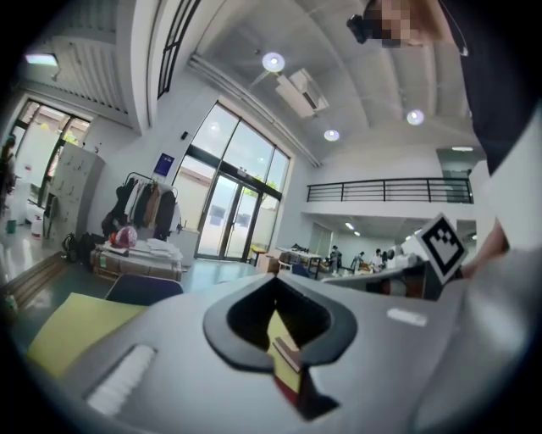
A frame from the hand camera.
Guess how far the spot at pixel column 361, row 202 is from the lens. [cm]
384.3 cm.

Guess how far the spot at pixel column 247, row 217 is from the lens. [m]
3.973 m.

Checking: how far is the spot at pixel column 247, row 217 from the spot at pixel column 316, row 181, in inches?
140.2 in.

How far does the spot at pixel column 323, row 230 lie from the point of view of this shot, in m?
7.120 m.

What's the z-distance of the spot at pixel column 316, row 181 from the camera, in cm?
557.6 cm.

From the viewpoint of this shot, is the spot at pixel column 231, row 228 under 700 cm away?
Yes.

